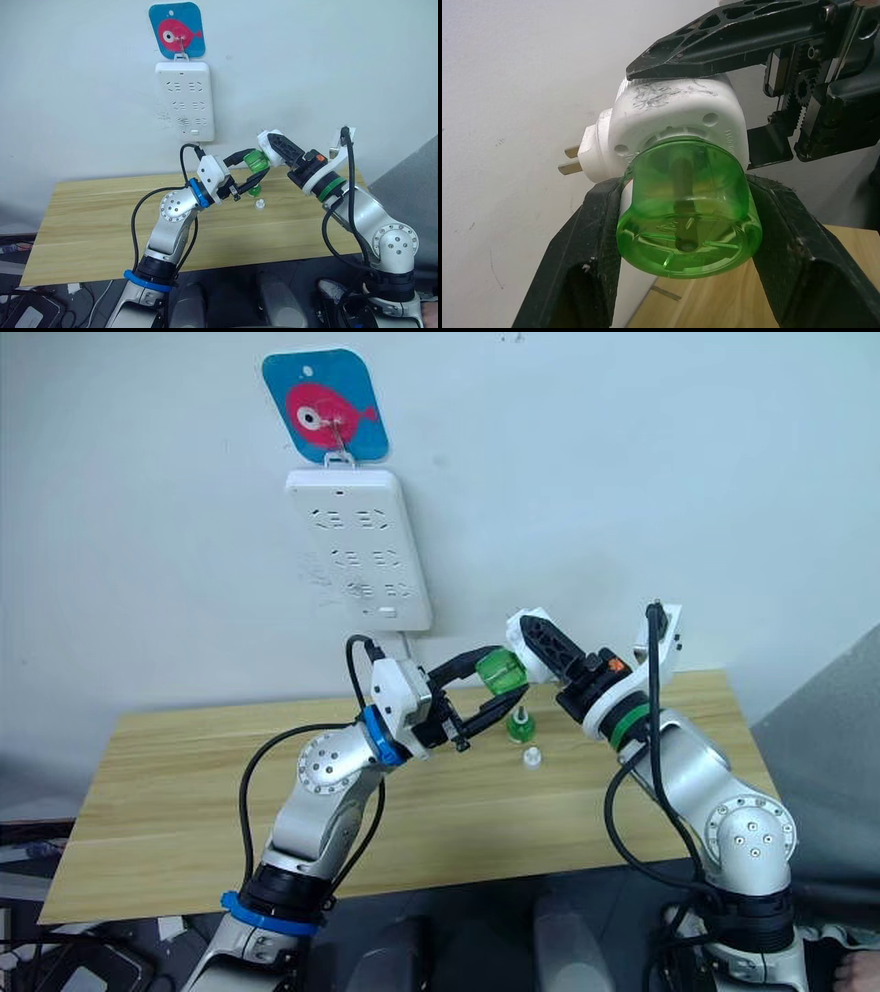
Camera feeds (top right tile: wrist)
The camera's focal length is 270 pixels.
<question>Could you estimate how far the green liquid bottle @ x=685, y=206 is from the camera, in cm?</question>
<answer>The green liquid bottle @ x=685, y=206 sits about 6.5 cm away.</answer>
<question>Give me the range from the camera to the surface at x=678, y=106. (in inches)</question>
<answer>Roughly 3.2 in.</answer>
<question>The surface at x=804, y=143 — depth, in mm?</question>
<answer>113 mm, roughly.</answer>
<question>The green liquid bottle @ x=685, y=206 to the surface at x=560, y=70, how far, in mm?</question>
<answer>Roughly 199 mm in a straight line.</answer>
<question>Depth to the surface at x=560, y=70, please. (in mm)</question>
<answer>Depth: 222 mm.</answer>
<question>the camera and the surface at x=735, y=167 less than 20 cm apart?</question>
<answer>Yes.</answer>
